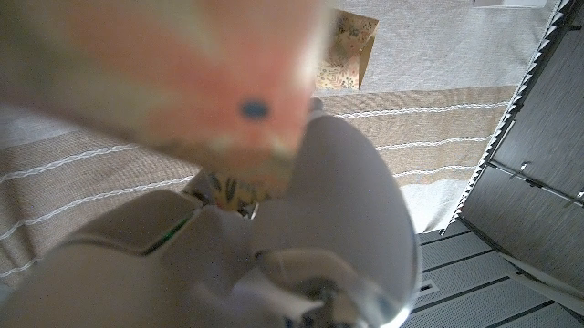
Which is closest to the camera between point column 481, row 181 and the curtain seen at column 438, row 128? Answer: the curtain seen at column 438, row 128
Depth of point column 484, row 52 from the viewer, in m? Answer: approximately 0.582m
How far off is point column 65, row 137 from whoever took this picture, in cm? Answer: approximately 43.2cm
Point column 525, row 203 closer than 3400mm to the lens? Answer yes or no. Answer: yes
